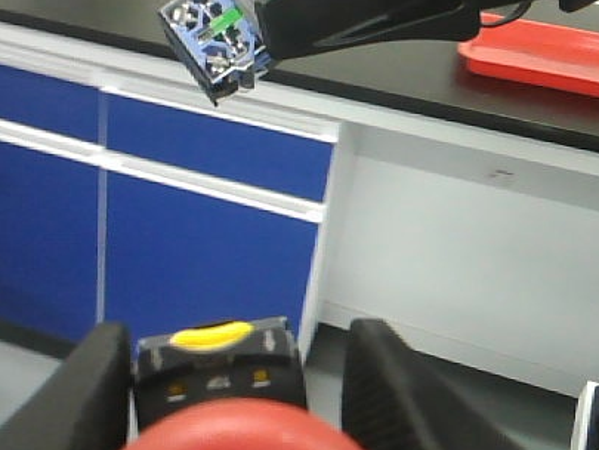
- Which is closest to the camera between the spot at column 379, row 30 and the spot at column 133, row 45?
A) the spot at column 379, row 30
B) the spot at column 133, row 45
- A
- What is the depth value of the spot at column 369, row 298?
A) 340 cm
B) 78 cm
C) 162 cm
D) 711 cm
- C
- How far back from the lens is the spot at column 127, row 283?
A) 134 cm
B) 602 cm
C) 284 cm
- A
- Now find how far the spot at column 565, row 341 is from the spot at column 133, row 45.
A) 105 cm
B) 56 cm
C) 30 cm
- A
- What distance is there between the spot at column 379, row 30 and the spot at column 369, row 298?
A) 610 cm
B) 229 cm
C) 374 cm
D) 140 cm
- D
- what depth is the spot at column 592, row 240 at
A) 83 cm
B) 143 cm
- B
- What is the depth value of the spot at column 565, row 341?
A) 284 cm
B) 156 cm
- B
